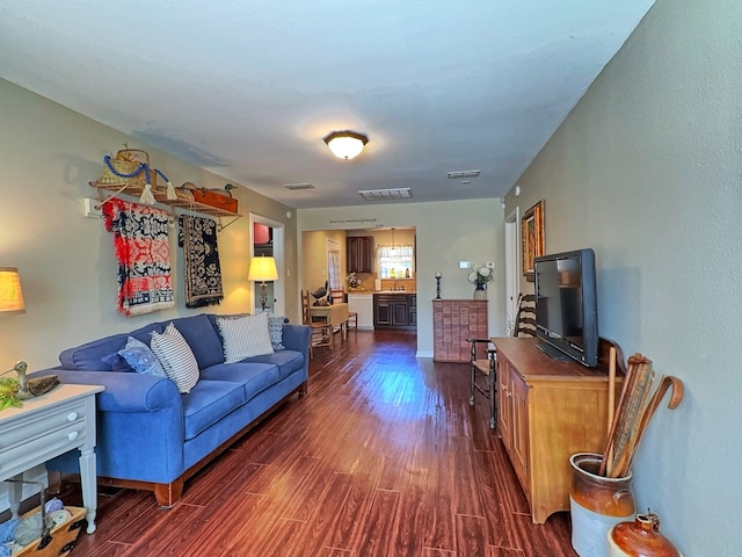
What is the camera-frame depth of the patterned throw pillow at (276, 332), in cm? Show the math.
Edge pixels: (278, 316), (278, 351)
True size across the view ~ 37.2 cm
Apparent size = 351 - 316 = 35 px
Focal length ~ 370 px
Distance from the camera = focal length * true size / apparent size = 370 * 37.2 / 35 = 393.3 cm
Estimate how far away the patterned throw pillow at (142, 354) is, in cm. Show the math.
Edge pixels: (128, 337), (166, 377)
True size across the view ~ 35.7 cm
Apparent size = sqrt((166 - 128)**2 + (377 - 337)**2) = 55 px
Distance from the camera = focal length * true size / apparent size = 370 * 35.7 / 55 = 240.2 cm
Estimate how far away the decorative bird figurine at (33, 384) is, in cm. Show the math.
Edge pixels: (20, 399), (55, 374)
True size across the view ~ 20.3 cm
Apparent size = sqrt((55 - 20)**2 + (399 - 374)**2) = 43 px
Distance from the camera = focal length * true size / apparent size = 370 * 20.3 / 43 = 174.7 cm
